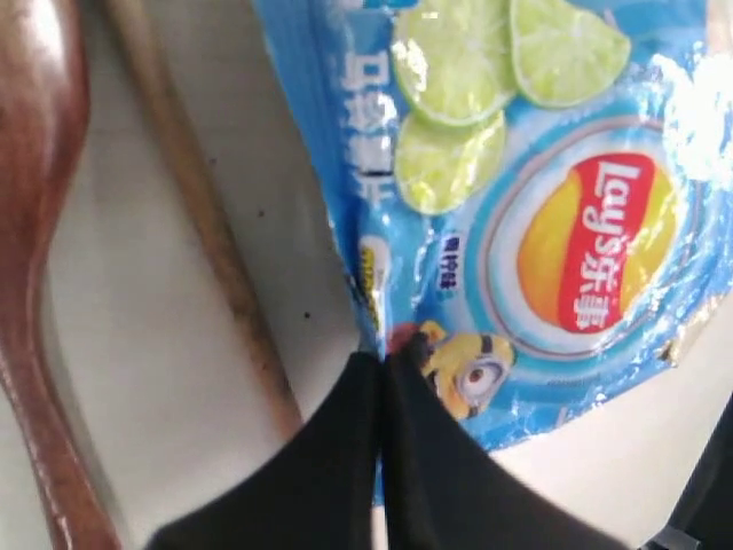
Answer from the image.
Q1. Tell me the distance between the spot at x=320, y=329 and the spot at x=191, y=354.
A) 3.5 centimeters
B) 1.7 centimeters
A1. A

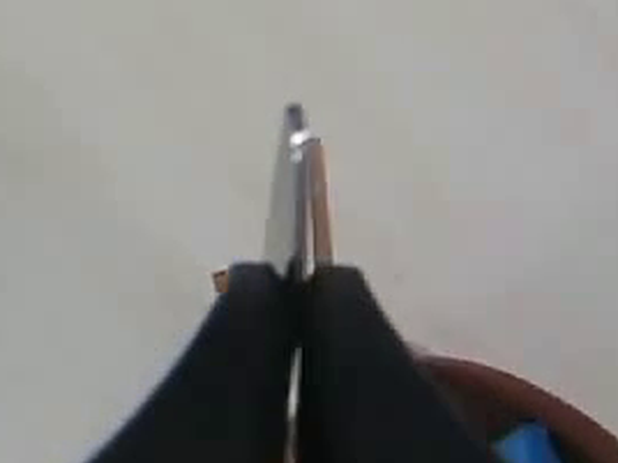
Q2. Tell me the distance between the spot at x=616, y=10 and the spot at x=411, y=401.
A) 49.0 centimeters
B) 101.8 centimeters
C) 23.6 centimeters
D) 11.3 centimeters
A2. A

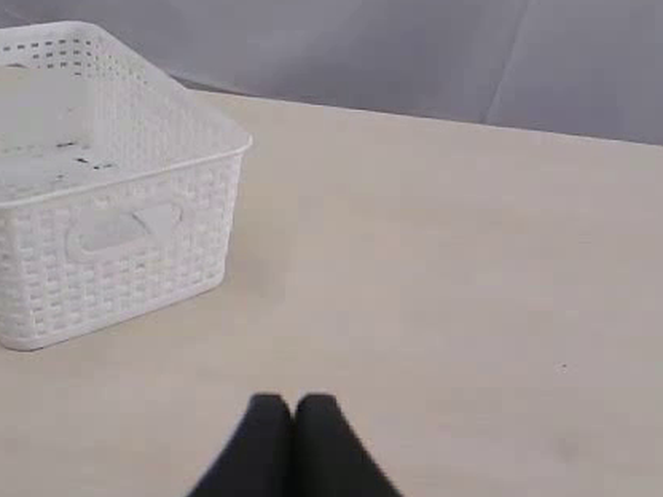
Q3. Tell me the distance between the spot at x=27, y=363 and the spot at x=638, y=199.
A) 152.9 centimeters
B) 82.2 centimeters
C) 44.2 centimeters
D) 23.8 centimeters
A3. C

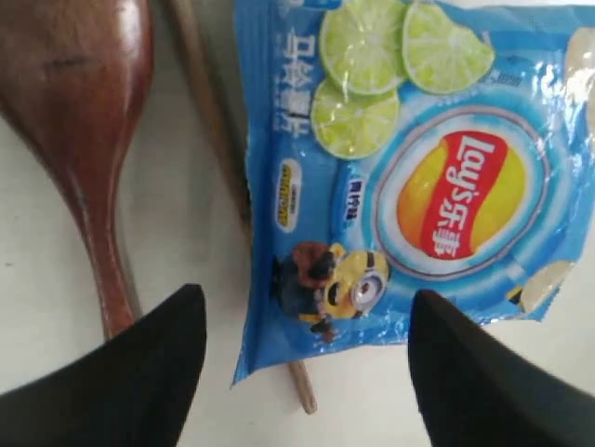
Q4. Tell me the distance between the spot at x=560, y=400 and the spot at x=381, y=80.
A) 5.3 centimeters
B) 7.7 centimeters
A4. B

